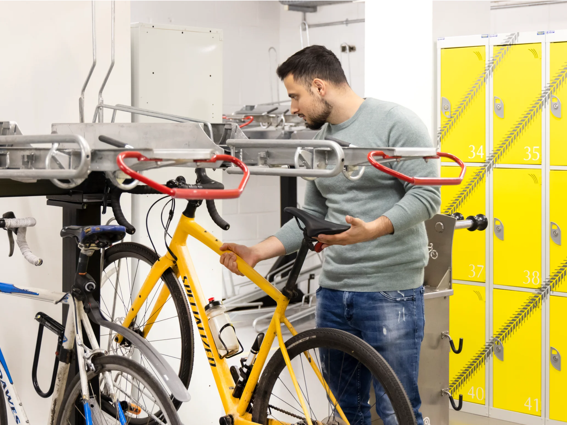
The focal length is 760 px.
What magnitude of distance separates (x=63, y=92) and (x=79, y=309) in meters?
0.98

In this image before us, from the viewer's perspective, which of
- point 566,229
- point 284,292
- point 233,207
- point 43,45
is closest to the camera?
point 284,292

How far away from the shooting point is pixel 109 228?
79.9 inches

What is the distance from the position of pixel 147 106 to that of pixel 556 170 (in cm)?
204

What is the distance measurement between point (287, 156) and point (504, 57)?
256 cm

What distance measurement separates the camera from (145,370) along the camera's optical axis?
6.36 ft

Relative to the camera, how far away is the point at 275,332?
6.98 ft

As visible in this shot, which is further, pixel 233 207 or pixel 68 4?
pixel 233 207

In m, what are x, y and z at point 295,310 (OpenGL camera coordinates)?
(0.09, -0.74, -5.78)

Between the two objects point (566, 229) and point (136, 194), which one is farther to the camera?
point (566, 229)

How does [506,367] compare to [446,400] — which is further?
[506,367]

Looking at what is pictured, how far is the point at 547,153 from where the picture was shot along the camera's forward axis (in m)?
3.79

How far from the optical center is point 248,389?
2159 millimetres

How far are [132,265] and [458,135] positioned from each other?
2.00 m

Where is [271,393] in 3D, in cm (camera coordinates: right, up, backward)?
(-3, -51, -217)

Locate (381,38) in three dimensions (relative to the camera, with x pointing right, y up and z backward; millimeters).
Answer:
(541, 960, -4189)

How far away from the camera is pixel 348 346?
6.50ft

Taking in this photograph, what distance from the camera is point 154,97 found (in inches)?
121

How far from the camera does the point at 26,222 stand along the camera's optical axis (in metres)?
2.27

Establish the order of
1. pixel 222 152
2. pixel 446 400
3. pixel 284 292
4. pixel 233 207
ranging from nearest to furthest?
pixel 222 152, pixel 284 292, pixel 446 400, pixel 233 207

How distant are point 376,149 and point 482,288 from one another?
2.56 m

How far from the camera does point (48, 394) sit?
224 centimetres

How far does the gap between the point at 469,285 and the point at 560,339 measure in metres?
0.54
